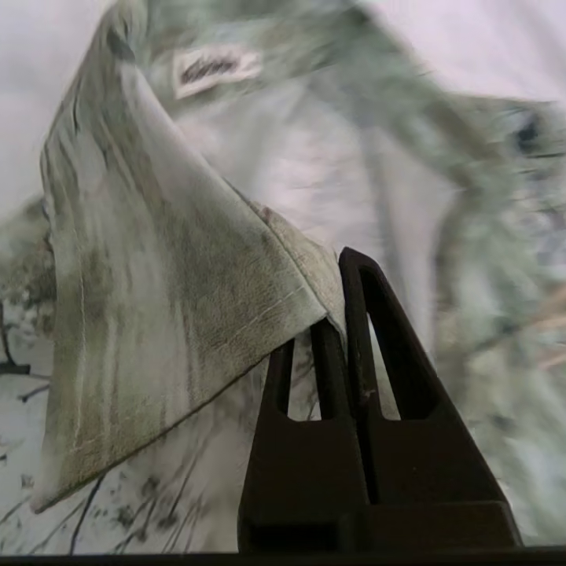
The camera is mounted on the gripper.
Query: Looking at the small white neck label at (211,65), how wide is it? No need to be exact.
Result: 0.02 m.
